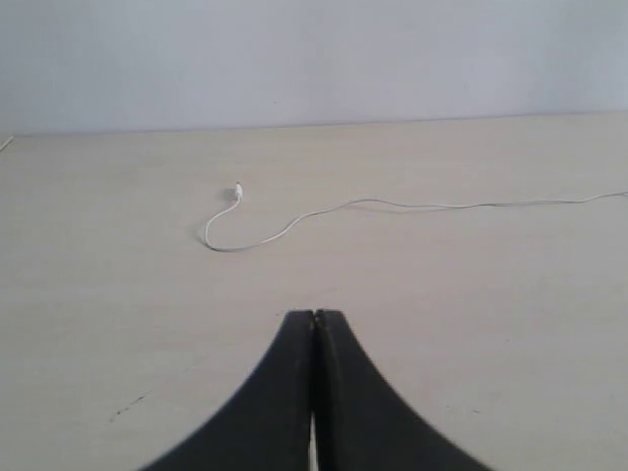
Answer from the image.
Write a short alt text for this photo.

A thin white cable lies across a bare, pale tan surface in front of a dark gripper.

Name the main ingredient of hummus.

Chickpeas

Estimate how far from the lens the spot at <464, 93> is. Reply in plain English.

Estimated at 66.2 centimeters.

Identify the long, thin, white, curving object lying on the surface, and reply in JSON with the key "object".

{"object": "cable"}

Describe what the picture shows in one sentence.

A dark gripper points over a mostly empty light tan surface, where a thin white cable curves from a small white end on the left to the right edge, with a plain pale background behind.

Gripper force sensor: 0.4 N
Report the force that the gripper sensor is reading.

The gripper force sensor reads 0.4 N.

